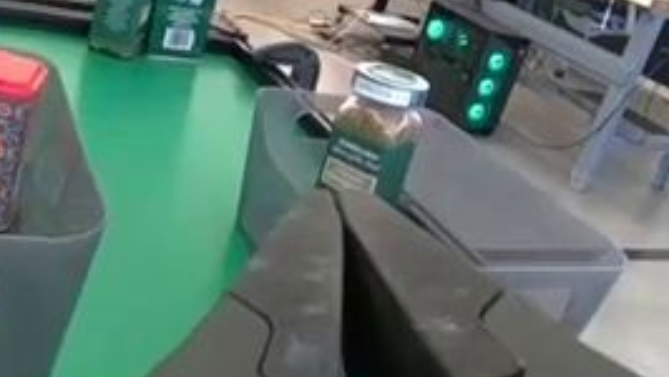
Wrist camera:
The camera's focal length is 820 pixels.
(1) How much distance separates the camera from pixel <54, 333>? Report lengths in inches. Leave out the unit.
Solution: 12
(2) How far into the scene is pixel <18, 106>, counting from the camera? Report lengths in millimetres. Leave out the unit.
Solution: 337
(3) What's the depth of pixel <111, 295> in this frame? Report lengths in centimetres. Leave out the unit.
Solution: 42
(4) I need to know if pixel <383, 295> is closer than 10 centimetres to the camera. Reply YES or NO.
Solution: YES.
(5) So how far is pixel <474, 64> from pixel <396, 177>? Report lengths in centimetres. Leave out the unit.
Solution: 317
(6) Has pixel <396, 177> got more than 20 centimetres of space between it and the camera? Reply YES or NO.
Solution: YES.
